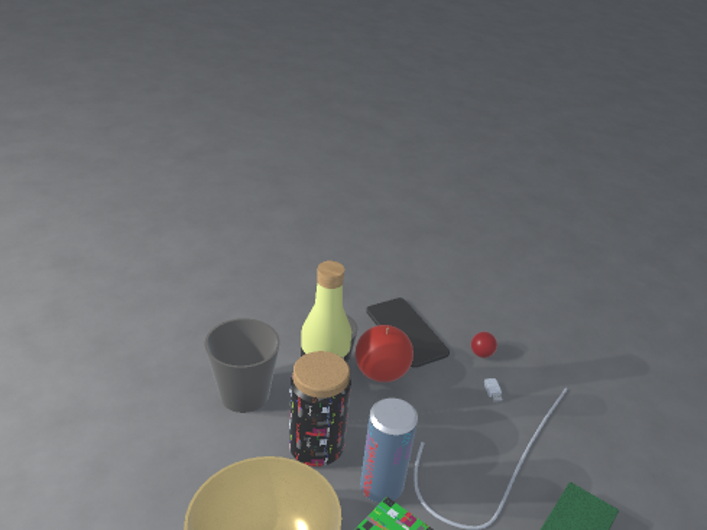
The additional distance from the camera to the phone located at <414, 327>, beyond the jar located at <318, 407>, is 28.3 cm.
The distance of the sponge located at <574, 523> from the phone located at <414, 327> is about 39.4 cm.
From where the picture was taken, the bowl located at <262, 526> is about 75.5 cm away.
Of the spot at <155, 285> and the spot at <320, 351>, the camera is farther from the spot at <155, 285>.
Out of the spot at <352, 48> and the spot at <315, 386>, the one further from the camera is the spot at <352, 48>.
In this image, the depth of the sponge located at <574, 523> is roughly 75.0 cm.
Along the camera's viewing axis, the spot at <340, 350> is 81.5 cm out.
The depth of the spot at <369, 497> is 78.9 cm.
